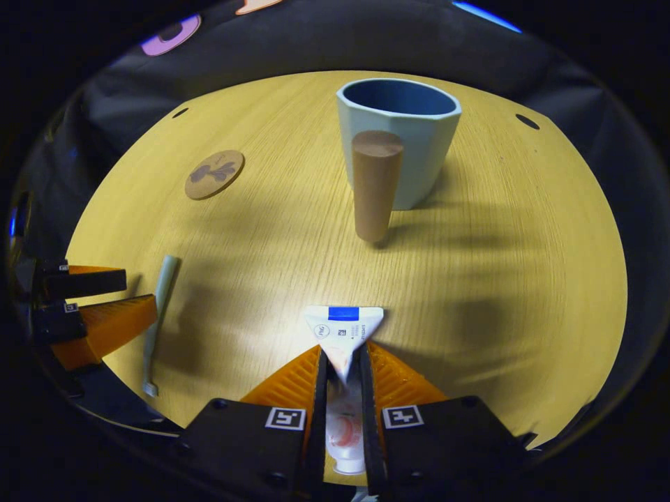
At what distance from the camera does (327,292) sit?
0.508 feet

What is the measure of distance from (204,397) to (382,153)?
232mm

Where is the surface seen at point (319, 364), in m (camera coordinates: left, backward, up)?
(0.010, -0.111, -0.073)

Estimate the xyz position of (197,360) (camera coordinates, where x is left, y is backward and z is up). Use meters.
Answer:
(0.119, -0.143, -0.104)

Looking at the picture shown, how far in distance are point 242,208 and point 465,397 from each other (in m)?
0.23

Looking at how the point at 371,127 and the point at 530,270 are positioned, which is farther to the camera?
the point at 530,270

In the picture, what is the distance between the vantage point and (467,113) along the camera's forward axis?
0.23 meters

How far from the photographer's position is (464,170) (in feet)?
0.60

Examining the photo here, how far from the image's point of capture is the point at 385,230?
13.2 centimetres

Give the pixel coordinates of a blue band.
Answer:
(344, 314)

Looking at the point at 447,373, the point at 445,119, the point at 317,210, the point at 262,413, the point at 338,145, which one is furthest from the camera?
the point at 338,145

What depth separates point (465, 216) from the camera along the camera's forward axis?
0.17 m

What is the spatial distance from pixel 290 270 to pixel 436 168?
0.13 metres

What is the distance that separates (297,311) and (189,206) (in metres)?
0.18

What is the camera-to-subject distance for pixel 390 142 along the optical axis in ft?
0.24

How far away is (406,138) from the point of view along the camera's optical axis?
0.10 meters

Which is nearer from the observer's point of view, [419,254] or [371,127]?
[371,127]

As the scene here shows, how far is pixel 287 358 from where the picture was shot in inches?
5.47
